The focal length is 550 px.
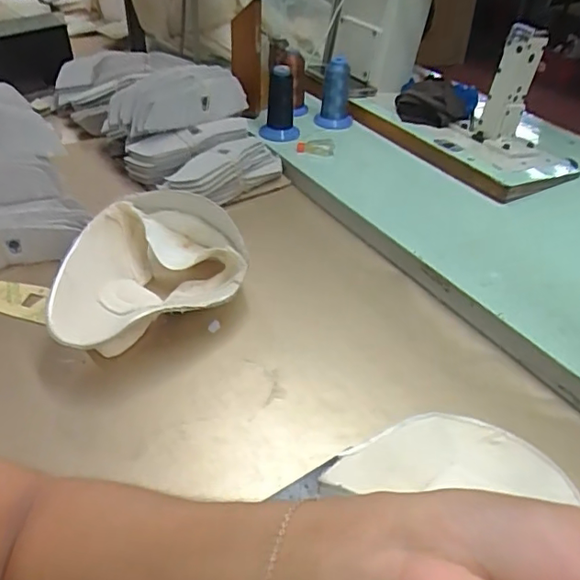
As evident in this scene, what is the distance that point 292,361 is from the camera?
1.940 feet

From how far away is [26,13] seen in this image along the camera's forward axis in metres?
1.054

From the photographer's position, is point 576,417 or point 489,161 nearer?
point 576,417

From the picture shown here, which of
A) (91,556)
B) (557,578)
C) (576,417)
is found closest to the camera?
(557,578)

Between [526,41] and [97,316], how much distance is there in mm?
742

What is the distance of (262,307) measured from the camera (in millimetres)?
676

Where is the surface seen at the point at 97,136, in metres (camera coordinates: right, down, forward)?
(-0.327, -0.261, 0.943)

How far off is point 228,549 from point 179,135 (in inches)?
27.65

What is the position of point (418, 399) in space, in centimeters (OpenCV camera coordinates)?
(12.7, 10.9, 55.0)

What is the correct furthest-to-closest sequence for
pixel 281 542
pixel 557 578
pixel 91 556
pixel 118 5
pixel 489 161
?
pixel 118 5, pixel 489 161, pixel 91 556, pixel 281 542, pixel 557 578

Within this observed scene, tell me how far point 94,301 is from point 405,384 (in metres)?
0.337

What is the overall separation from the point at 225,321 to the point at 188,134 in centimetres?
33.0

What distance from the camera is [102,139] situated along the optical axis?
93.6 centimetres

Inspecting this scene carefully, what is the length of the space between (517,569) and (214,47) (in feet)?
4.068

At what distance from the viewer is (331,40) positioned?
1.144 meters

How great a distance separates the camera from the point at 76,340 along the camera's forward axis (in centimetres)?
52.6

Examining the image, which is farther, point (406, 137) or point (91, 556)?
point (406, 137)

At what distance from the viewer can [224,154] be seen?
32.23 inches

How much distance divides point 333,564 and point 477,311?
49.5cm

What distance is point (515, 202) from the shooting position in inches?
31.78

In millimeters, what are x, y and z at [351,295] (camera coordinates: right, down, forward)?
(78, 6, 698)

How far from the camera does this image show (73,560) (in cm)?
25.2

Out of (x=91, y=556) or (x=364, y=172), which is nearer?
(x=91, y=556)
